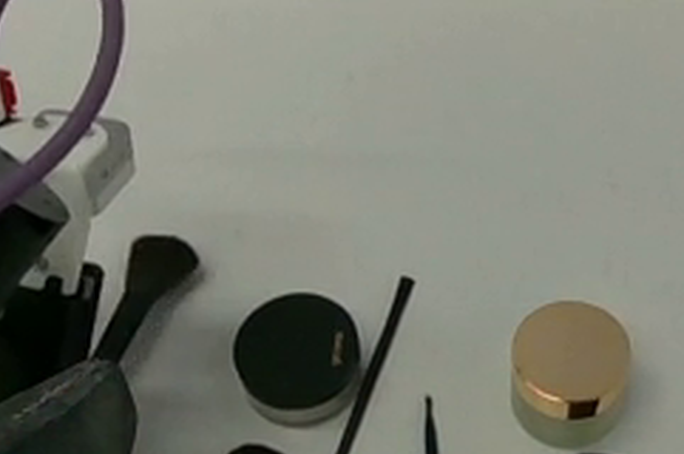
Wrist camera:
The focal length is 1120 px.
Q: Would the tan compact be on the left or right hand side of a person facing the camera head-on?
A: left
Q: Would cropping away the left half of the photo leave the tan compact in it?
A: yes
